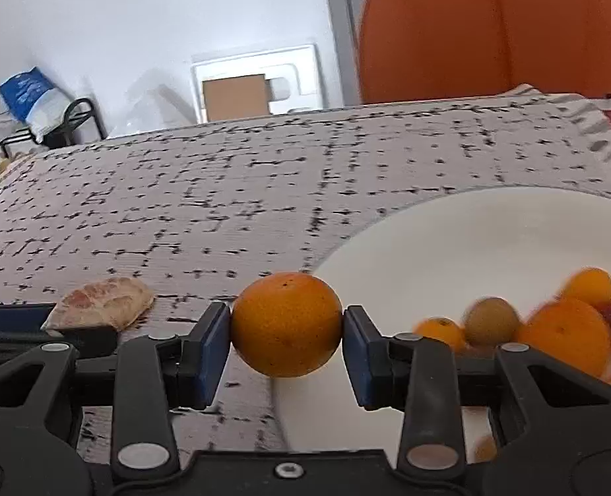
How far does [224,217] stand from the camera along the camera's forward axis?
35.1 cm

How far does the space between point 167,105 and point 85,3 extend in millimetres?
559

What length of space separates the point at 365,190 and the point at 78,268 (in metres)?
0.211

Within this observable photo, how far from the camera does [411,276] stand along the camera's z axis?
239 mm

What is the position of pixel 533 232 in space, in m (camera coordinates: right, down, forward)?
(0.119, -0.006, 0.238)

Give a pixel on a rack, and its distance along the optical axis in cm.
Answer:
(72, 121), 174.5 cm

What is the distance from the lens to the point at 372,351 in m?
0.103

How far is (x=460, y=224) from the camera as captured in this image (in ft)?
0.815

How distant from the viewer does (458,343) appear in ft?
0.637

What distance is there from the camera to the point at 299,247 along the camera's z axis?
1.005 ft

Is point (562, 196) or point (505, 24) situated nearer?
point (562, 196)

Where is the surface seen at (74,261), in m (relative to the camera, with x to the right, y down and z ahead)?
(-0.167, 0.013, 0.331)

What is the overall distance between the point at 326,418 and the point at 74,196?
360mm

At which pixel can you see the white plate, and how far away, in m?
(407, 250), 0.244 m

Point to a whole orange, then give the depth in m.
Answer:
(287, 324), 0.125 m

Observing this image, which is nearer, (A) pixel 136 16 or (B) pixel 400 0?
(B) pixel 400 0

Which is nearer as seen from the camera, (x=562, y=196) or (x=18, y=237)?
(x=562, y=196)

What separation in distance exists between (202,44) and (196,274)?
1.584 metres

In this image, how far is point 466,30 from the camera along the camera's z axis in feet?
2.120

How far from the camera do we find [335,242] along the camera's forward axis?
306mm
